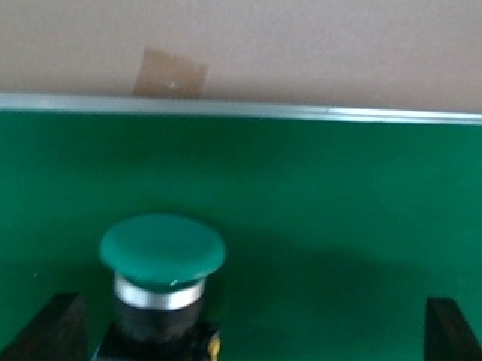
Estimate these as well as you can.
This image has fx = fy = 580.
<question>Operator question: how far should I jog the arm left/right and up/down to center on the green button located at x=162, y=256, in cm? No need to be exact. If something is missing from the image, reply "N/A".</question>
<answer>Correction is 3 centimeters left and 1 centimeter up.</answer>
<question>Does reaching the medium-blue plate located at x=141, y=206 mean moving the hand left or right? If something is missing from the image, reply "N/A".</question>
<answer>N/A</answer>
